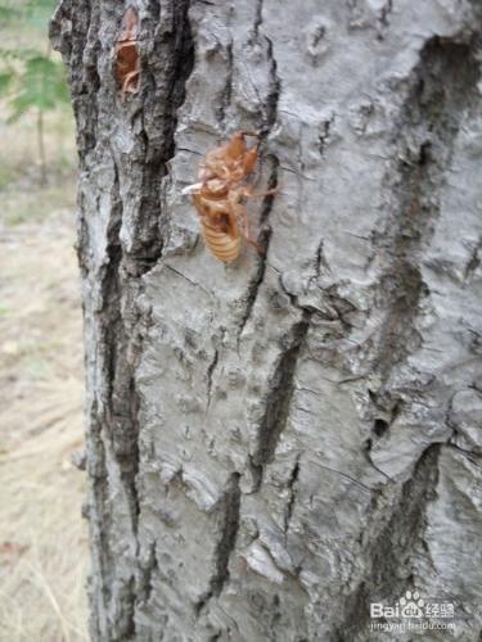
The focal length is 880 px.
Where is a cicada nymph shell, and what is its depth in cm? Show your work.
Location: (127, 54)
Edge pixels: (125, 96), (130, 7)
Span in the image = sqrt((130 - 125)^2 + (96 - 7)^2) = 89 px
True span: about 2.4 cm
Depth = focal length * true span / span in the image = 880 * 2.4 / 89 = 23.7 cm
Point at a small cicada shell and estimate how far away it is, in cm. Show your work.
Location: (226, 195)
Edge pixels: (220, 260), (235, 132)
Span in the image = sqrt((235 - 220)^2 + (260 - 132)^2) = 129 px
True span: about 3.3 cm
Depth = focal length * true span / span in the image = 880 * 3.3 / 129 = 22.5 cm
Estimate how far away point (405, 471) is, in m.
0.227
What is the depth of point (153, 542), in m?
0.294
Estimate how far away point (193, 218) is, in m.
0.240
